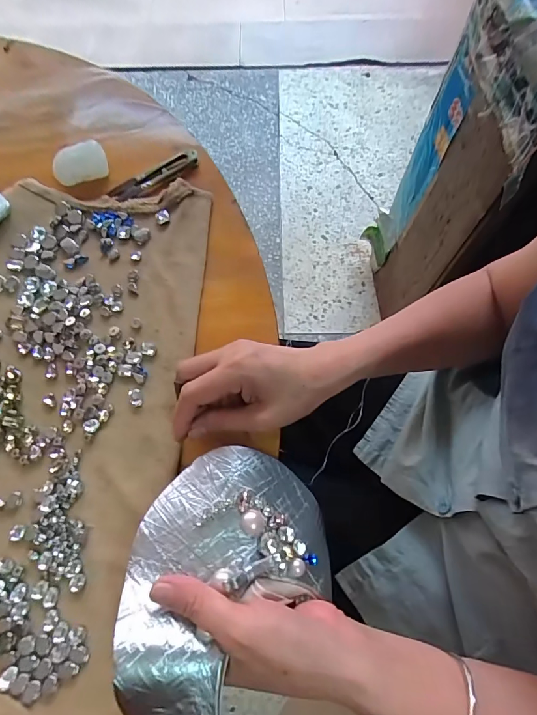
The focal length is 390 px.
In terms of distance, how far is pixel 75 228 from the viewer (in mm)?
385

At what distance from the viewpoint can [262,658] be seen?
0.217 metres

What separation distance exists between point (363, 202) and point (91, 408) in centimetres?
114.2

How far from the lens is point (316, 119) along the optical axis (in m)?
1.301

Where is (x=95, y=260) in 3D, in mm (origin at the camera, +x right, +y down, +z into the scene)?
(-167, -93, 375)

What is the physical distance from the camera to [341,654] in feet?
0.738

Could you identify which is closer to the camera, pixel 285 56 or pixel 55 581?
pixel 55 581

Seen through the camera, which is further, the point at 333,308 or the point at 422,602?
the point at 333,308

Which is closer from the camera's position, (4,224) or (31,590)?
(31,590)

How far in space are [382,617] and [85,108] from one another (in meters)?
0.621

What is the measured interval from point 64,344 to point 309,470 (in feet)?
1.003

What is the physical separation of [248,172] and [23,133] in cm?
94.6

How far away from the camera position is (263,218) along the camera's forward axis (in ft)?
4.034

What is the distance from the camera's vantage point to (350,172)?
126.0cm

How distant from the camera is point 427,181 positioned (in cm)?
76.0

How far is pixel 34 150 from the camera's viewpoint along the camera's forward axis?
431 millimetres

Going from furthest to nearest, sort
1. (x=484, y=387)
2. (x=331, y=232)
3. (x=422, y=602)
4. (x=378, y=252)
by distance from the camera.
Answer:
(x=331, y=232), (x=378, y=252), (x=484, y=387), (x=422, y=602)

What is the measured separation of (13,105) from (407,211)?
0.727 meters

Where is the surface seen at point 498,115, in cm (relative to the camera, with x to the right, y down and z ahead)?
(30.4, -31.9, 51.3)

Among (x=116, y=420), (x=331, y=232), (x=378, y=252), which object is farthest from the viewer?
(x=331, y=232)

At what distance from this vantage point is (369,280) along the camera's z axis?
115.8 cm

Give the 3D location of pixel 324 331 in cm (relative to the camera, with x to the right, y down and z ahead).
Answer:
(16.0, -7.4, 111.9)

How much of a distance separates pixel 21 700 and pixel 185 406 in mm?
224
